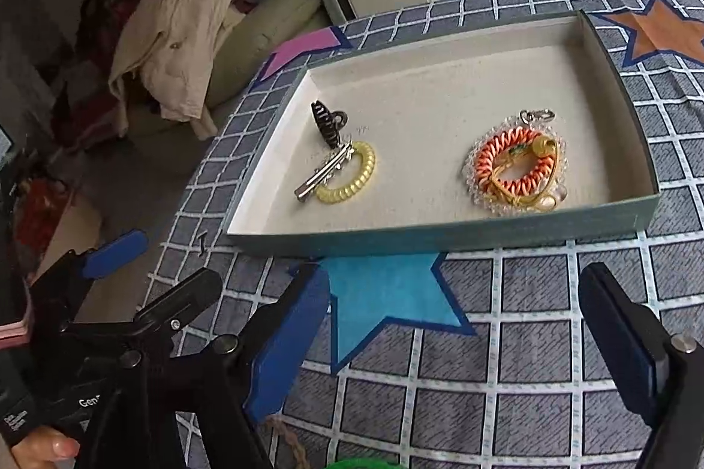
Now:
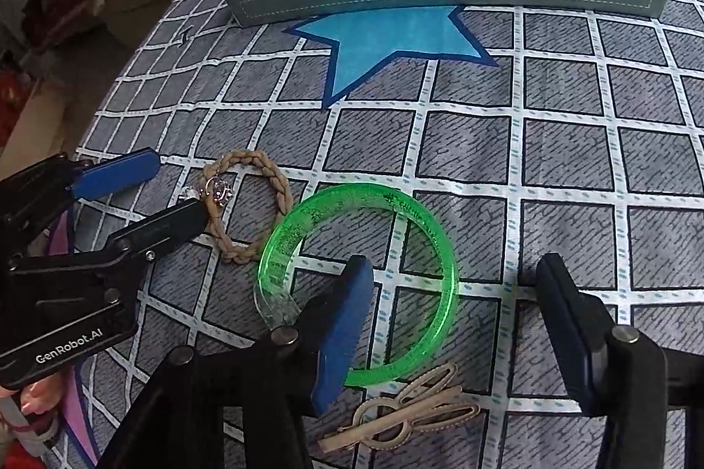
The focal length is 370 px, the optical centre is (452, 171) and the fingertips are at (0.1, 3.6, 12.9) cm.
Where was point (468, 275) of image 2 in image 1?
out of view
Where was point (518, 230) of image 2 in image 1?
out of view
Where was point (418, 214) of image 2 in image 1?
out of view
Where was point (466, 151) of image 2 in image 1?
[449, 424]
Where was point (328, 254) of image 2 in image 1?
out of view
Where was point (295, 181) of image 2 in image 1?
[320, 436]
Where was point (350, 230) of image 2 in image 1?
out of view
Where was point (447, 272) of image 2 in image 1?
out of view
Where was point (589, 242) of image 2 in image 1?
out of view
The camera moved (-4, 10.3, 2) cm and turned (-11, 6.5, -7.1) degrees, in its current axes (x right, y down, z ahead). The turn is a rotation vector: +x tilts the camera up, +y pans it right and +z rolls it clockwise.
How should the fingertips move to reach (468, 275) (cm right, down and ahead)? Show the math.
Same point in image 1: out of view, so can't triangulate
Depth ≈ 12.7 cm
Right of the camera = (x - centre x) * depth / focal length = (468 - 452) * 12.7 / 370 = 0.5 cm
Down from the camera = (y - centre y) * depth / focal length = (275 - 171) * 12.7 / 370 = 3.6 cm
From the fingertips = (right, down, depth) - fingertips = (0.5, 3.6, 12.7) - (0.1, 3.6, 12.9) = (0.4, 0.0, -0.2) cm
Between the fingers? yes
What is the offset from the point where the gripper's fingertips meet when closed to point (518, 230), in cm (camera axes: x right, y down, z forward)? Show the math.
Same point in image 1: out of view, so can't triangulate
Depth ≈ 13.4 cm
Right of the camera = (x - centre x) * depth / focal length = (518 - 452) * 13.4 / 370 = 2.4 cm
Down from the camera = (y - centre y) * depth / focal length = (230 - 171) * 13.4 / 370 = 2.1 cm
From the fingertips = (right, down, depth) - fingertips = (2.4, 2.1, 13.4) - (0.1, 3.6, 12.9) = (2.3, -1.5, 0.5) cm
Between the fingers? maybe
